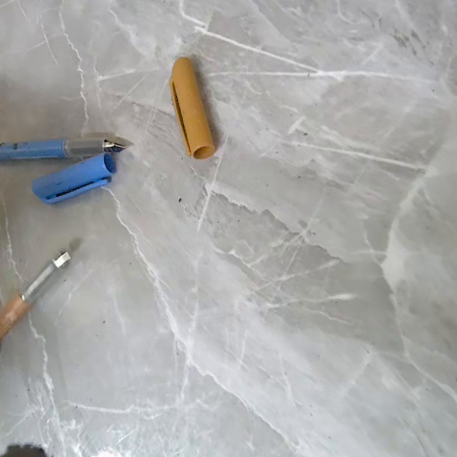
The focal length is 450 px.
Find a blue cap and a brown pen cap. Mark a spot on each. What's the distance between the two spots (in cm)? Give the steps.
Blue cap: pixel (87, 173), depth ≈ 27.1 cm
Brown pen cap: pixel (195, 128), depth ≈ 24.3 cm
Offset across the image ≈ 6.7 cm
Depth offset = 27.1 - 24.3 = 2.8 cm
Total distance = √(offset across the image² + depth offset²) = √(6.7² + 2.8²) = 7.3 cm
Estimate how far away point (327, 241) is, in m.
0.212
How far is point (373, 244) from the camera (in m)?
0.203
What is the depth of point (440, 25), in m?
0.211
